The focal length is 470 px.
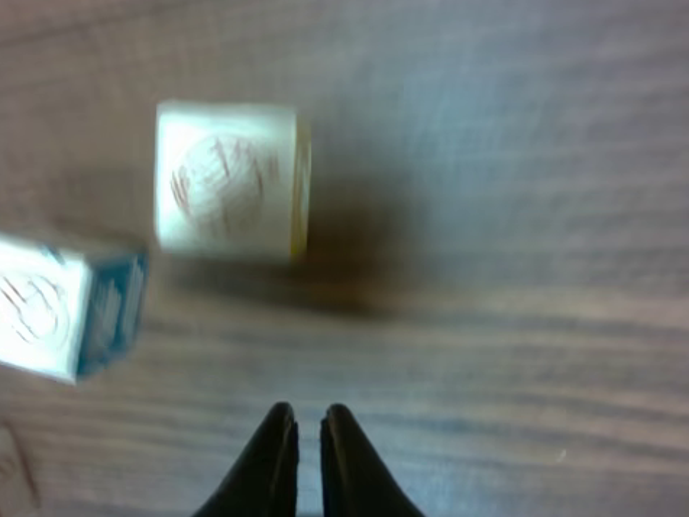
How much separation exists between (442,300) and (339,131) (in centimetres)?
5.3

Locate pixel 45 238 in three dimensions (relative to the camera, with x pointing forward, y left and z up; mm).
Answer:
(132, 89, 6)

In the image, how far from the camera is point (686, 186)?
12.4 centimetres

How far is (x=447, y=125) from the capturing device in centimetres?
12.5

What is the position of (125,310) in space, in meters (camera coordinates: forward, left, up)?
(0.124, 0.060, -0.014)

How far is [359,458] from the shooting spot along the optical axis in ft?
0.228

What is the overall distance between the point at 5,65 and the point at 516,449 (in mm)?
181

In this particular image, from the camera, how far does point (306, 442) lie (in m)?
0.135

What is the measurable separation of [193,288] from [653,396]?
12.8 centimetres

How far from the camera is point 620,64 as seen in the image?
4.79 inches

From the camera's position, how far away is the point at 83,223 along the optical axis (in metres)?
0.131

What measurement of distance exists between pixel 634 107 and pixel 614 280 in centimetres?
4.4

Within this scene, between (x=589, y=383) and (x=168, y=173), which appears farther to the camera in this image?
(x=589, y=383)

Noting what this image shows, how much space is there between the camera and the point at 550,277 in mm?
128

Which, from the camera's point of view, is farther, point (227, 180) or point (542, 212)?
point (542, 212)

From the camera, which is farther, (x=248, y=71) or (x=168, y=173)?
(x=248, y=71)

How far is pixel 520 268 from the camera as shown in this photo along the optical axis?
128 millimetres

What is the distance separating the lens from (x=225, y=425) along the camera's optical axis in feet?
0.446

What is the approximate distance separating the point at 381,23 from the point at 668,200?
8.6cm

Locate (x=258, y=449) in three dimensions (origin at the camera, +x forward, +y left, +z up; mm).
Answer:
(72, 13, -30)
